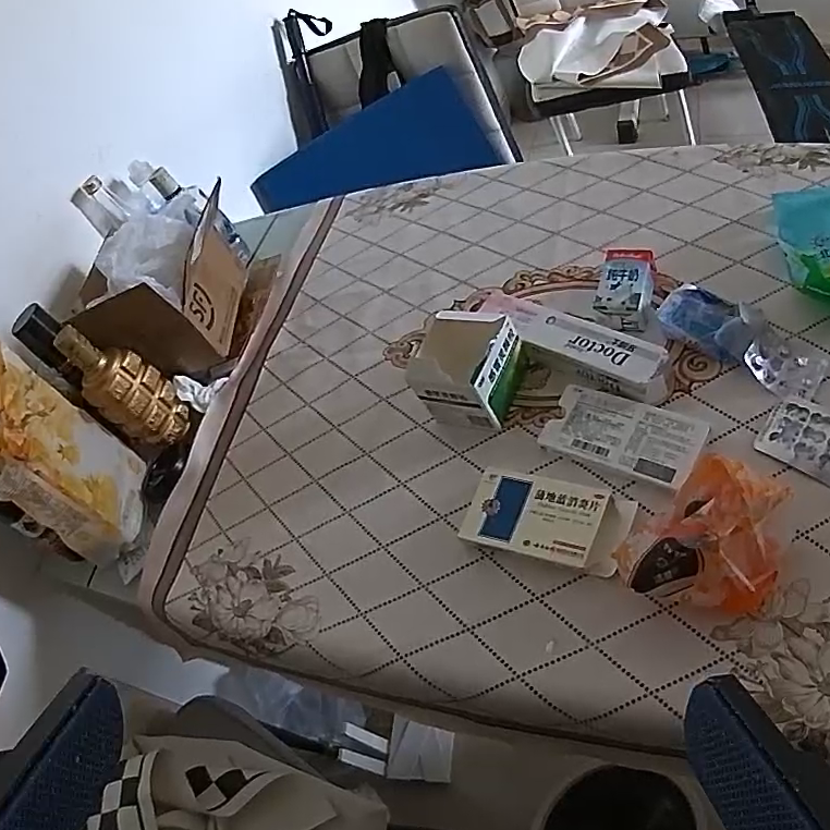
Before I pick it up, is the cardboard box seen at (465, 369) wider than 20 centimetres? No.
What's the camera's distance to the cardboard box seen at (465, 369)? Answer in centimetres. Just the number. 57.7
